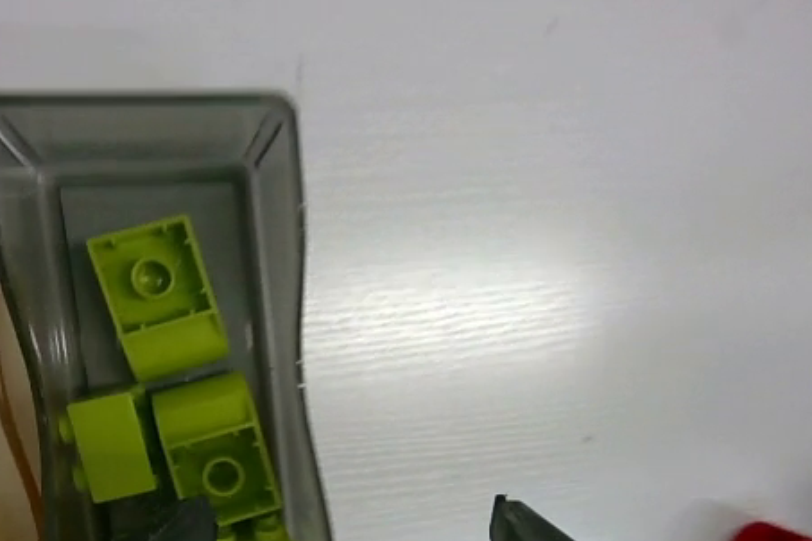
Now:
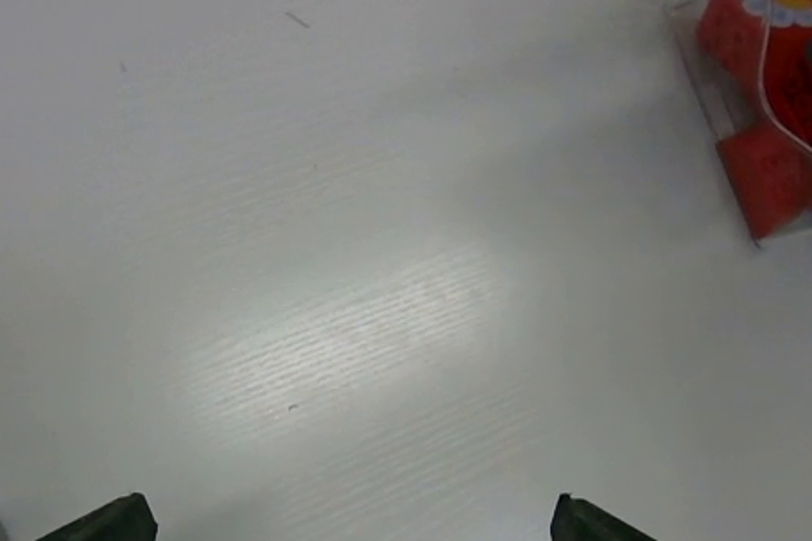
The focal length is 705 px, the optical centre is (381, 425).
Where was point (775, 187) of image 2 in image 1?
out of view
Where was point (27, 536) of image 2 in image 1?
[304, 494]
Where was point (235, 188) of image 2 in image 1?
[613, 194]
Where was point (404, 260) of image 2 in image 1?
[740, 321]
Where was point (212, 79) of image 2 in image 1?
[630, 69]
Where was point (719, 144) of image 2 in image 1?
out of view
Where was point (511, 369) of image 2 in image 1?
[796, 465]
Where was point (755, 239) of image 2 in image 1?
out of view
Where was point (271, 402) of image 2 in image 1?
[571, 428]
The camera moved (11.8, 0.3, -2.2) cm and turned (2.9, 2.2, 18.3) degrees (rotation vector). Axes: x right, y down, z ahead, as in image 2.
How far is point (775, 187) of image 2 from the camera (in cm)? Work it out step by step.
In image 1: out of view, so can't triangulate
Depth ≈ 40.0 cm
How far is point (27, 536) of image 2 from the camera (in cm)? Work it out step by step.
In image 1: (304, 494)
Lens distortion: small
With the camera's turn undone = (304, 494) rotated by (-2.9, -2.2, -18.3) degrees = (308, 555)
Shift in x = 308 - 27 = 281 px
Pixels from centre = 308 - 381 = -73 px
Depth = (focal length * move right - pixels from centre * move ahead) / shift = (705 * 11.8 - (-73) * (-2.2)) / 281 = (8319 - 160.6) / 281 = 8158.4 / 281 = 29.0 cm
